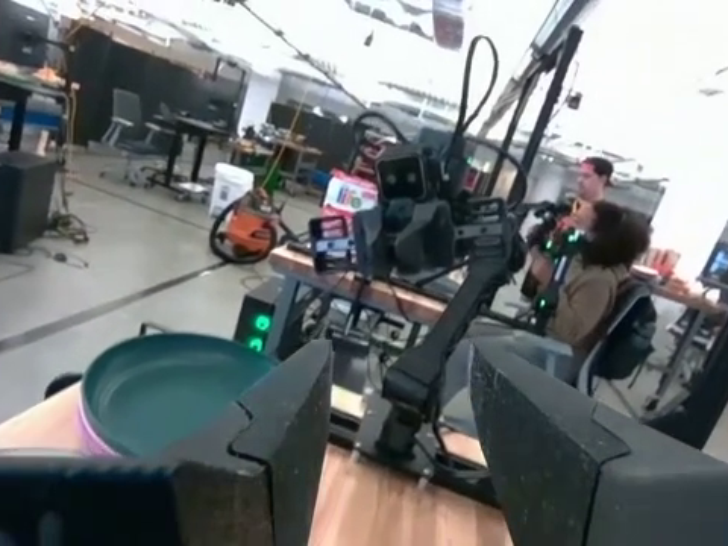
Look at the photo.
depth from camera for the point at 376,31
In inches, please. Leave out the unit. 212.3
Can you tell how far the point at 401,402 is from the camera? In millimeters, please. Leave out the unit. 733
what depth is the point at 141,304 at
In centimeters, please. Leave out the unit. 321.4
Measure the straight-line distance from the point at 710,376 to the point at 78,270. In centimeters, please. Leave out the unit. 367.2
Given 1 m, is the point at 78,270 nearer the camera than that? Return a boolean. false
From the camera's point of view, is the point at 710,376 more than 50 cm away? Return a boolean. true
